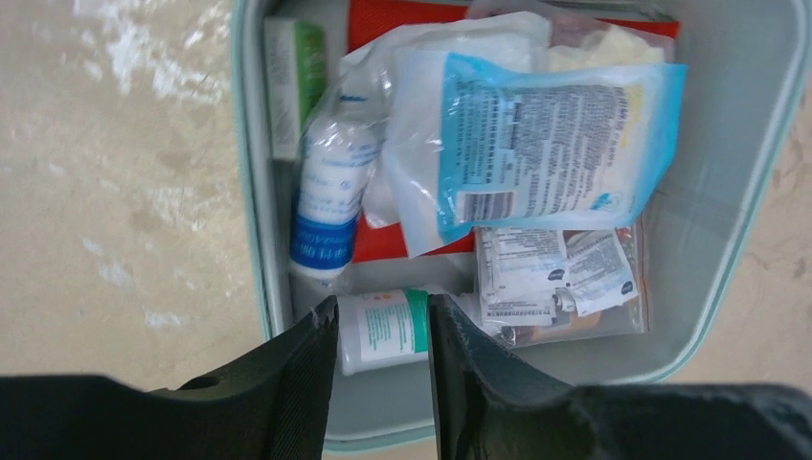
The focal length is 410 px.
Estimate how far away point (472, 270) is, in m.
0.267
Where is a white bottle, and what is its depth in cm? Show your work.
Pixel: (381, 316)
Edges: (388, 291), (397, 364)
Size in the image = √((397 - 388)² + (364 - 291)²) = 74 px
Actual size ≈ 4.1 cm
Distance from the camera = focal length · actual size / size in the image = 410 · 4.1 / 74 = 22.7 cm
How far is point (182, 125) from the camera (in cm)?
20.5
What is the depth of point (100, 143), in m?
0.198
